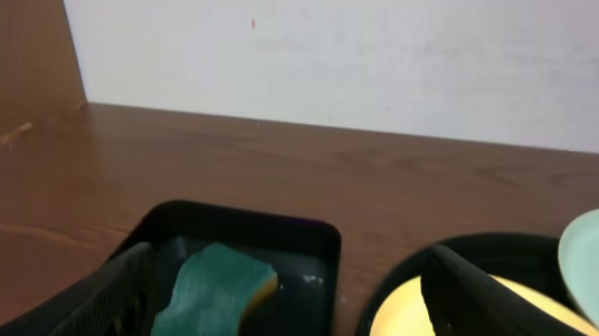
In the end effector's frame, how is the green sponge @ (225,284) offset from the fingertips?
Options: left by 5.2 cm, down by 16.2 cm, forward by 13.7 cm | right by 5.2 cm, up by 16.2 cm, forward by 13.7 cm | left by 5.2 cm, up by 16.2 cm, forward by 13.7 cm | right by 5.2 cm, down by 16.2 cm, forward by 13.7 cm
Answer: left by 5.2 cm, down by 16.2 cm, forward by 13.7 cm
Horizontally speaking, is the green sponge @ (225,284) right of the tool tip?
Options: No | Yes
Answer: No
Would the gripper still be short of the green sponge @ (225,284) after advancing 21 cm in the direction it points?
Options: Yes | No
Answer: No
